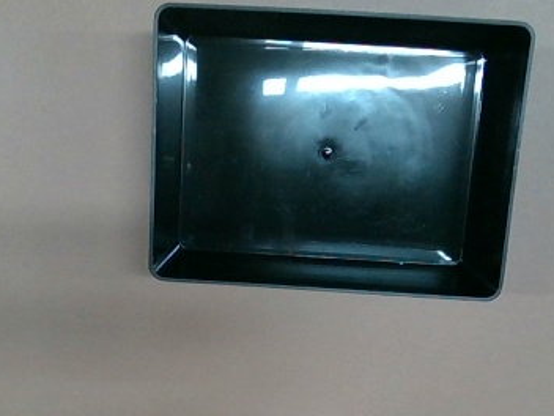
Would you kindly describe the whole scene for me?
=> An empty, shiny black rectangular tray sits on a plain, pinkish-beige surface. Bright light reflects off its glossy inside, and there is a small round mark near the middle of its base. Nothing else is lying around it.
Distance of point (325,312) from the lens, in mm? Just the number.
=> 653
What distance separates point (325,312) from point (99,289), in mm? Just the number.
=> 246
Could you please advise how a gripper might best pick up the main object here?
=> Grip it gently by the rim.
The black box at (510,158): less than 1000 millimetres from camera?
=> Yes.
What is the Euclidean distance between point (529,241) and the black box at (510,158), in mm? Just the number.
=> 126
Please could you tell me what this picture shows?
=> The picture shows an empty black tray with raised sides on a plain, pale surface.
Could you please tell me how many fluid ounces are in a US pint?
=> There are 16 US fluid ounces in a US pint.
